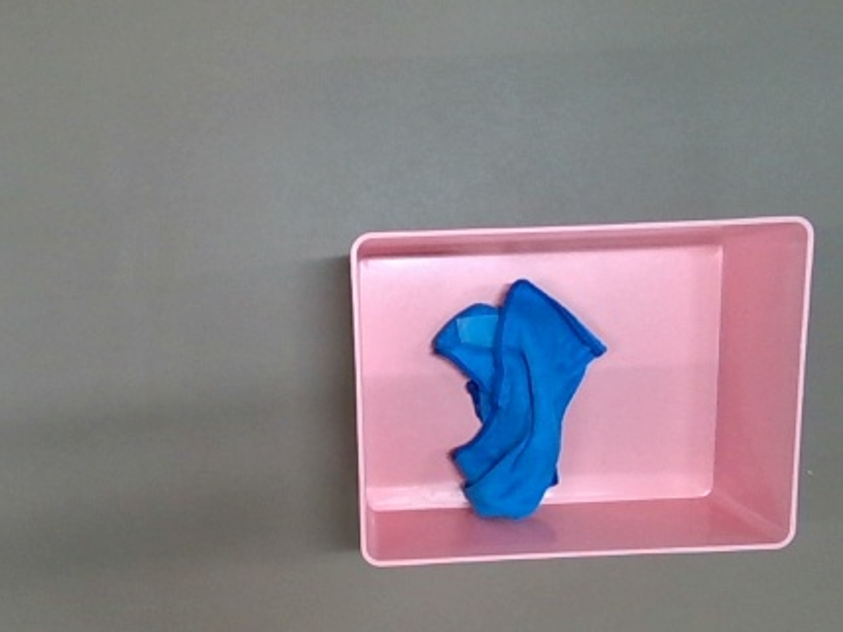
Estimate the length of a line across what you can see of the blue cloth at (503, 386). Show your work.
Actual span ≈ 17.5 cm
Edges: (465, 492), (539, 289)
Apparent span = √((539 - 465)² + (492 - 289)²) = 216 px
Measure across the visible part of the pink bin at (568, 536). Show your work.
Actual span ≈ 33.1 cm
Edges: (357, 400), (801, 383)
Apparent span = √((801 - 357)² + (400 - 383)²) = 444 px
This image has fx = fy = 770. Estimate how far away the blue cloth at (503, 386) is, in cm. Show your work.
Depth = focal length × actual span / apparent span = 770 × 17.5 / 216 = 62.4 cm
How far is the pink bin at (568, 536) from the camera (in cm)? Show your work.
Depth = focal length × actual span / apparent span = 770 × 33.1 / 444 = 57.4 cm
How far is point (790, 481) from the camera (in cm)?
55.4
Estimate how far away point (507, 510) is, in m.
0.613
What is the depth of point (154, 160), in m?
0.610
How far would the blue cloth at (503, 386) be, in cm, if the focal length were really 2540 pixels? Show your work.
Depth = focal length × actual span / apparent span = 2540 × 17.5 / 216 = 205.8 cm
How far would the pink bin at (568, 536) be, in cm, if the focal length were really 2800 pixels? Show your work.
Depth = focal length × actual span / apparent span = 2800 × 33.1 / 444 = 208.7 cm
